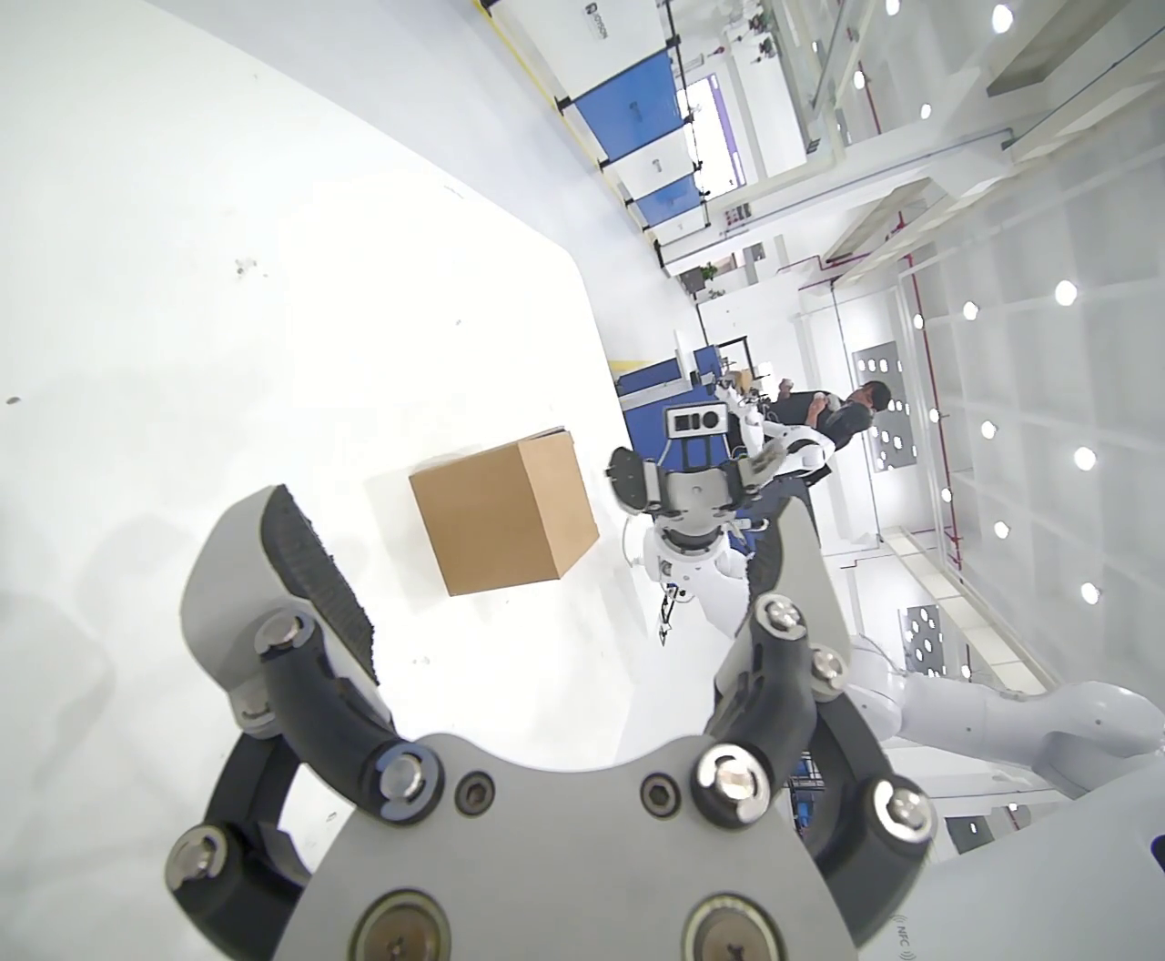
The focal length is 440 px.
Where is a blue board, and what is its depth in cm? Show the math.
Pixel: (629, 111)
Edges: (592, 131), (674, 87)
Size in the image = sqrt((674 - 592)^2 + (131 - 87)^2) = 93 px
Real size: about 76.6 cm
Distance = focal length * real size / size in the image = 440 * 76.6 / 93 = 362.4 cm
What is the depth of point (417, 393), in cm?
29.3
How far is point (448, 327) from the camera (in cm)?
34.4
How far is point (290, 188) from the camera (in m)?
0.230
